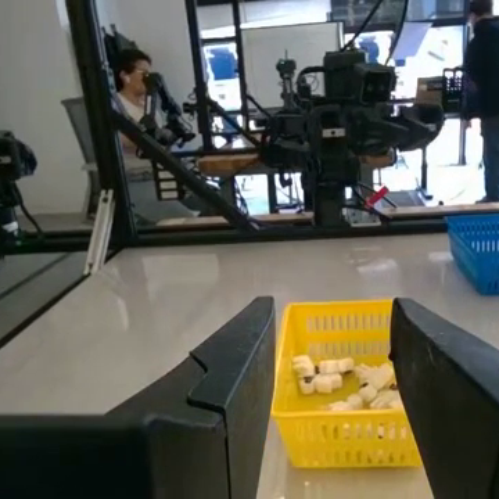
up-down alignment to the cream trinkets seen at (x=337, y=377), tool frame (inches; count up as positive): -7.2
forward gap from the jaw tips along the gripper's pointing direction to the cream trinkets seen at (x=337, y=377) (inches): 9.0
